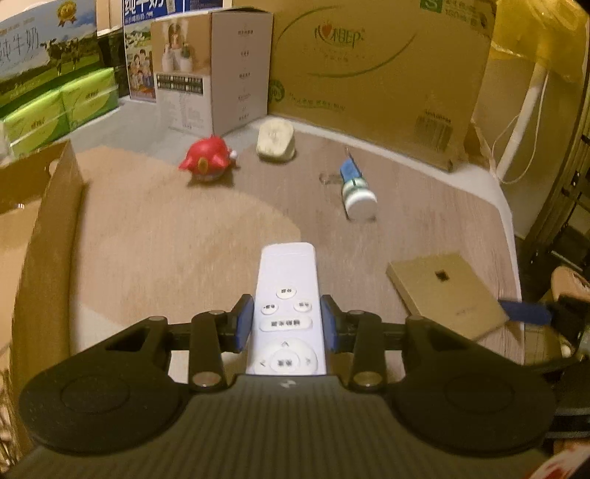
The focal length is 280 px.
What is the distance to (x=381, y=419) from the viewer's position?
1.80 inches

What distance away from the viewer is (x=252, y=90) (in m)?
0.373

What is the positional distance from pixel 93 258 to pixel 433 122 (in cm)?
42.7

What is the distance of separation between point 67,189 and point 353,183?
0.946ft

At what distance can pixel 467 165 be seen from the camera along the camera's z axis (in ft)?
1.254

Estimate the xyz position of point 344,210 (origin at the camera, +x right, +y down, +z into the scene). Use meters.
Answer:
(0.056, -0.023, 0.269)

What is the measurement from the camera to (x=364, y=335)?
0.275ft

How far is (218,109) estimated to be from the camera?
333 millimetres

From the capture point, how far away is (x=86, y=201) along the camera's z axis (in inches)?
9.74

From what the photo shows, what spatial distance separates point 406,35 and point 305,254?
1.033 ft

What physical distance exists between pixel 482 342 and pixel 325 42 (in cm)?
40.1

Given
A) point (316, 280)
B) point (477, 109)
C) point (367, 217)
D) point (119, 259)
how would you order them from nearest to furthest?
point (316, 280), point (119, 259), point (367, 217), point (477, 109)

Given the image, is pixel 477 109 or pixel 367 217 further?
pixel 477 109

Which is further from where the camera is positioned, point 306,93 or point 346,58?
point 306,93

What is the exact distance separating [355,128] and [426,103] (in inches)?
4.55

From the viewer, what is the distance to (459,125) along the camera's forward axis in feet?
0.992

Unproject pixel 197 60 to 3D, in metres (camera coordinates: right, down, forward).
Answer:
(-0.114, -0.218, 0.283)

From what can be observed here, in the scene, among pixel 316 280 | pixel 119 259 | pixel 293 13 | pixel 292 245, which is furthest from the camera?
pixel 293 13

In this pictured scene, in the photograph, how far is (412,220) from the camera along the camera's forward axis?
268mm

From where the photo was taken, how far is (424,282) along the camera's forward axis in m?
0.198

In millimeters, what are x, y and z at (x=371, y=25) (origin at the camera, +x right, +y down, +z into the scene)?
(109, -273, 273)

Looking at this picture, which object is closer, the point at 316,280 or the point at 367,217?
the point at 316,280

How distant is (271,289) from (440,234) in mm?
201
